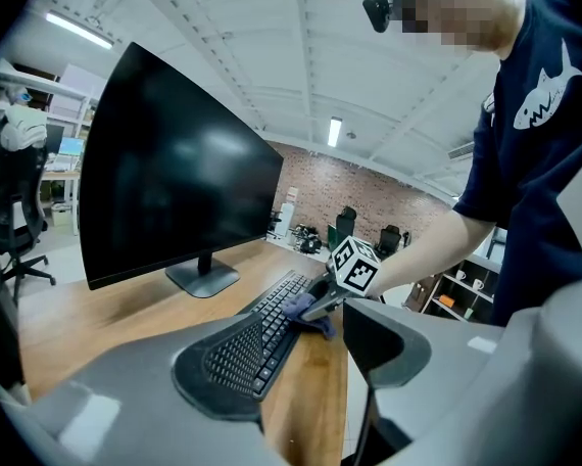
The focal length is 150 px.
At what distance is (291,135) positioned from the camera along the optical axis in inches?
154.46

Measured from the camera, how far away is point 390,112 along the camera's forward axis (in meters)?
1.85

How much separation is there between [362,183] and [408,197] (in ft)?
4.80

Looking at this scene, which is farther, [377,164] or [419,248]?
[377,164]

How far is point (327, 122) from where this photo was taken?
285.3cm

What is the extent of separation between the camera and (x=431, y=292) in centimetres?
126.0

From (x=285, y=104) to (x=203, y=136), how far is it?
347.1cm

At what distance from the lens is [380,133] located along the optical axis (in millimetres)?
2522

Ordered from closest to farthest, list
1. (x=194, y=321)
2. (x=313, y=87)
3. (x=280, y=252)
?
(x=194, y=321), (x=280, y=252), (x=313, y=87)

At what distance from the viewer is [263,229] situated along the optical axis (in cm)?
67.8

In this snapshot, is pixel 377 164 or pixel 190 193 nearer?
pixel 190 193

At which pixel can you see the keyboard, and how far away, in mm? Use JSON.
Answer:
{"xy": [270, 323], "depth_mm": 318}

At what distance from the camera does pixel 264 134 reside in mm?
4053

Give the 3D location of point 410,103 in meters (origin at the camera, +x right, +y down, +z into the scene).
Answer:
(1.711, -1.876, 1.435)

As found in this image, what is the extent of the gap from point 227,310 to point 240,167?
0.38 m

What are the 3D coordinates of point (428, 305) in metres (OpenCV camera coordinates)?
(1.524, 0.827, 1.273)

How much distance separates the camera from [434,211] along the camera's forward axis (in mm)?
3549

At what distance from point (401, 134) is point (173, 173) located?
3318 millimetres
